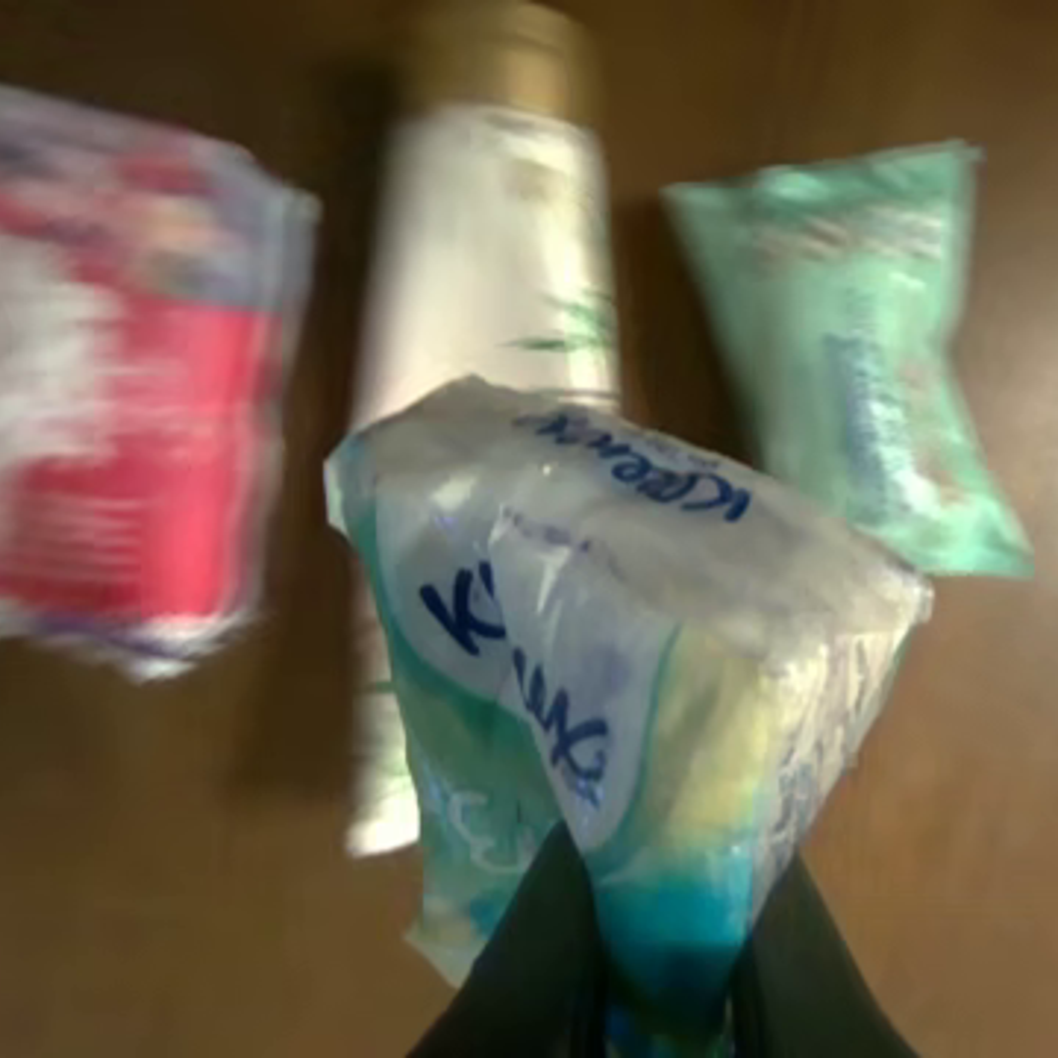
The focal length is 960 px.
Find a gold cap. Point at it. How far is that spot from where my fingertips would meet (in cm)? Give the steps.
Where the fingertips would meet: at (647, 875), depth: about 9.5 cm
Gold cap: at (498, 48), depth: about 25.5 cm
Forward = object depth - fingertip depth = 25.5 - 9.5 = 16.0 cm
Right of the fingertips: about -4.0 cm
Down from the fingertips: about -16.3 cm
Distance = sqrt(forward^2 + right^2 + down^2) = sqrt(16.0^2 + (-4.0)^2 + (-16.3)^2) = 23.2 cm
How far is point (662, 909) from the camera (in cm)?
7.2
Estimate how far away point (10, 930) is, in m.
0.28
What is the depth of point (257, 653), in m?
0.28
